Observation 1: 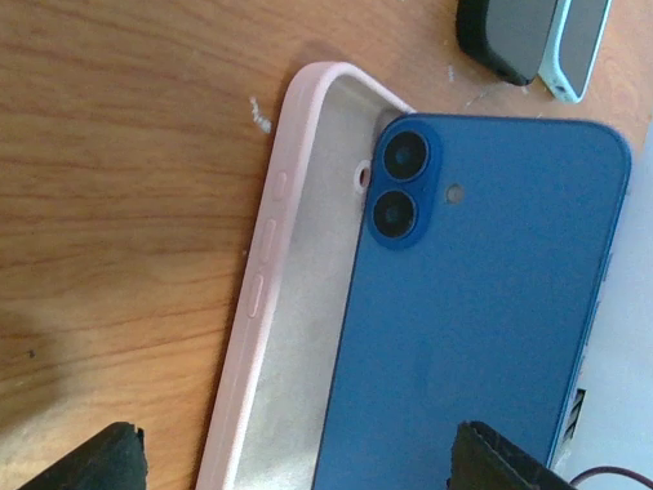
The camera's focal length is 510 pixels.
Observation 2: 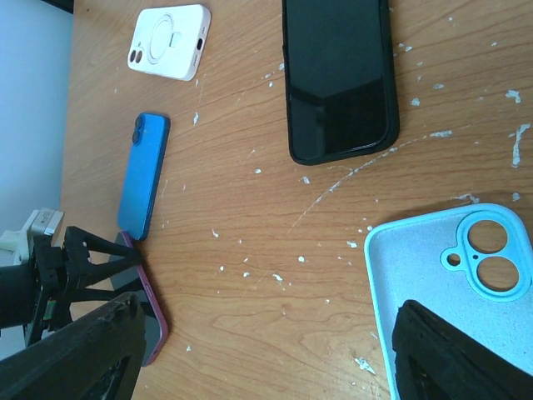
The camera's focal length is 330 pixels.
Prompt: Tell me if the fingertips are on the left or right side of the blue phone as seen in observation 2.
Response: Right.

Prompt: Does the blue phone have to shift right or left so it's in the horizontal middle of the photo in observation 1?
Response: Left.

